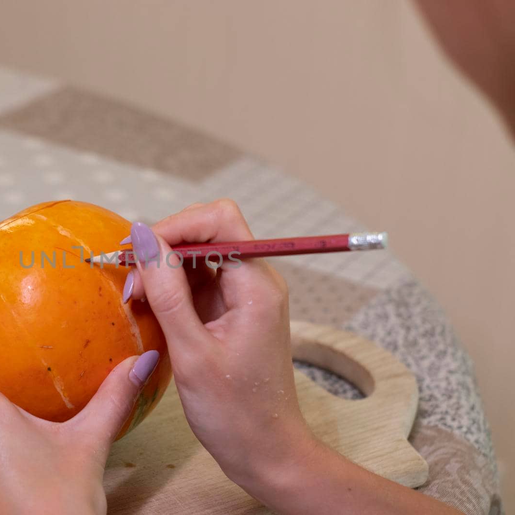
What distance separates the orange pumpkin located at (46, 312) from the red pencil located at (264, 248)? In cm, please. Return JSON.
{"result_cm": 14.1}
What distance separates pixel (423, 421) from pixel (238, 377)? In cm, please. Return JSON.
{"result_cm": 25.9}
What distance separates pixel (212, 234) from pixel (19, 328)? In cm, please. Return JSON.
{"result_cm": 12.5}
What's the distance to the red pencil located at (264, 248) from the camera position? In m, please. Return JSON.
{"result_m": 0.667}
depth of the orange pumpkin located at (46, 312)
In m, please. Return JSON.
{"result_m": 0.731}
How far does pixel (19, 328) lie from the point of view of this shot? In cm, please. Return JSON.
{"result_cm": 73.0}
